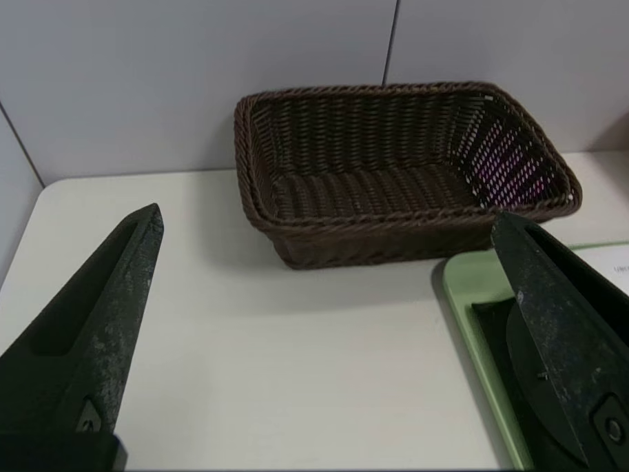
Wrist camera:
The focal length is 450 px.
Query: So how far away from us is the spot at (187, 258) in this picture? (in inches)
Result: 17.7 inches
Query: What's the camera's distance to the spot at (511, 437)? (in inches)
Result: 13.2 inches
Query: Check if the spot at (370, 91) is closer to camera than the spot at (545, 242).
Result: no
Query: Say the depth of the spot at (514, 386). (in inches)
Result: 14.1 inches
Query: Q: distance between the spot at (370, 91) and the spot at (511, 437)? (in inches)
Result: 13.6 inches
